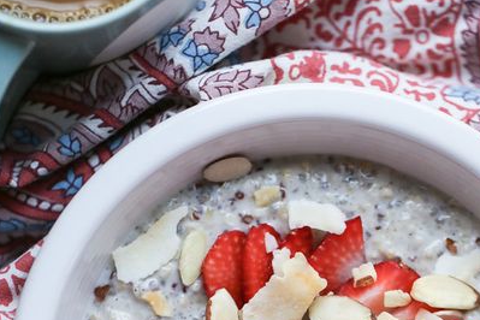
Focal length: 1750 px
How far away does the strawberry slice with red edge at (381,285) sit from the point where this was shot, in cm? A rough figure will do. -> Roughly 52 centimeters.
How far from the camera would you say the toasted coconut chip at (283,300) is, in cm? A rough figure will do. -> Roughly 52 centimeters.
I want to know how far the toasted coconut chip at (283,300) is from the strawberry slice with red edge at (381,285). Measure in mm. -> Roughly 31 millimeters.
